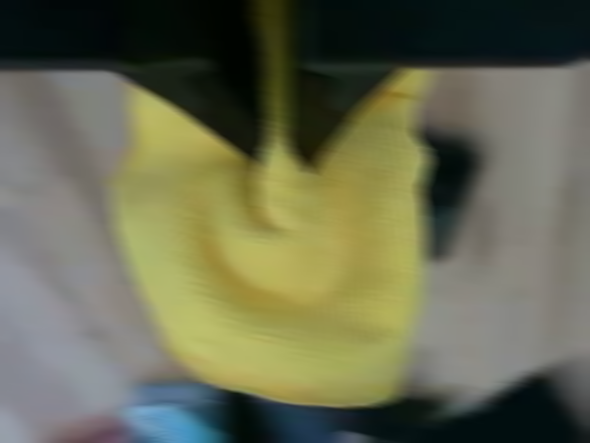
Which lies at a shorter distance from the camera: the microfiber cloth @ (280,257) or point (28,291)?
Pretty sure it's the microfiber cloth @ (280,257).
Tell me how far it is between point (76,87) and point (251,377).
That's roughly 7 inches.
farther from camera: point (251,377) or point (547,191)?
It's point (547,191).
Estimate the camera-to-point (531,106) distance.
It's about 7 inches away.
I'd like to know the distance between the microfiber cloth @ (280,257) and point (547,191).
The distance is about 6 inches.
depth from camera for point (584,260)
Approximately 8 inches.
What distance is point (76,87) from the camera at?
Its depth is about 8 inches.
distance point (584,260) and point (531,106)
Roughly 4 inches in a straight line.
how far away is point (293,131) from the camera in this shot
3 inches.
